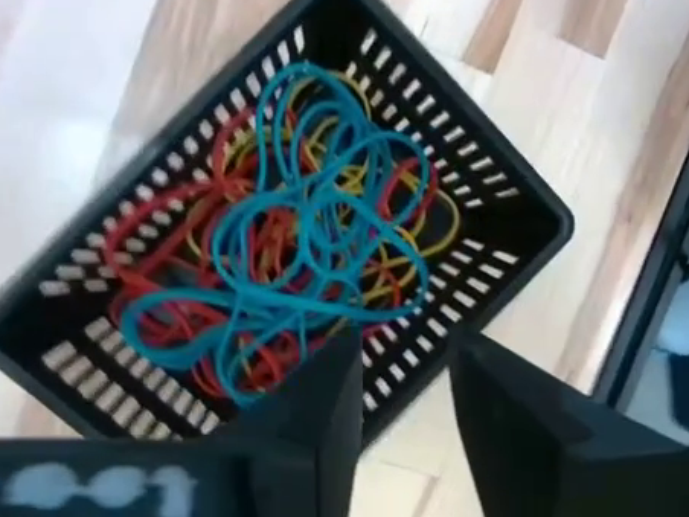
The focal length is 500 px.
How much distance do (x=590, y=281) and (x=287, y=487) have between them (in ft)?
0.695

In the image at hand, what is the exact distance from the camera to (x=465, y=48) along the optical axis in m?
0.201

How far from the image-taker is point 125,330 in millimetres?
184

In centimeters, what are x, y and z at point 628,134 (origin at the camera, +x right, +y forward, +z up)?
(12.6, 21.1, 5.5)

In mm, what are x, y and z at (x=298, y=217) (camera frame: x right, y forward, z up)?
(-17, 185, 15)

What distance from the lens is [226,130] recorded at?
0.519ft

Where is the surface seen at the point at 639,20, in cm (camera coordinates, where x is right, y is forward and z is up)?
(12.8, 20.7, 10.3)

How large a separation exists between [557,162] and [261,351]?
0.147 m

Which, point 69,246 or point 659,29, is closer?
point 69,246

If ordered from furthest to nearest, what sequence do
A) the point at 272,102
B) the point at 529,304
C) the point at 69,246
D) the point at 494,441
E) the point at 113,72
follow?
1. the point at 529,304
2. the point at 113,72
3. the point at 272,102
4. the point at 69,246
5. the point at 494,441

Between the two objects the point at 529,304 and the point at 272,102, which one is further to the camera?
the point at 529,304

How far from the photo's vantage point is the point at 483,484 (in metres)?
0.084

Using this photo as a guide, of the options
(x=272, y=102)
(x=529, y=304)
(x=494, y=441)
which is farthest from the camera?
(x=529, y=304)

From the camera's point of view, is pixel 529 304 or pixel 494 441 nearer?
pixel 494 441

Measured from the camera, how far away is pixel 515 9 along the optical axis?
0.661 ft

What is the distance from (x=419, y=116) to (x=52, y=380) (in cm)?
14.3

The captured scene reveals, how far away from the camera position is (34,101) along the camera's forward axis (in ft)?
0.618

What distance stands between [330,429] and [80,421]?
119mm

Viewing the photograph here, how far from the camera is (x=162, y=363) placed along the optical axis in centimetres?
18.7

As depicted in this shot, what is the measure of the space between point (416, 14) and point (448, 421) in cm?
17.3

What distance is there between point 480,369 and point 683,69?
0.679 ft

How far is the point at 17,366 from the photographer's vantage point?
144 millimetres

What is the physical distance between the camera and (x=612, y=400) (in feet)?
0.734
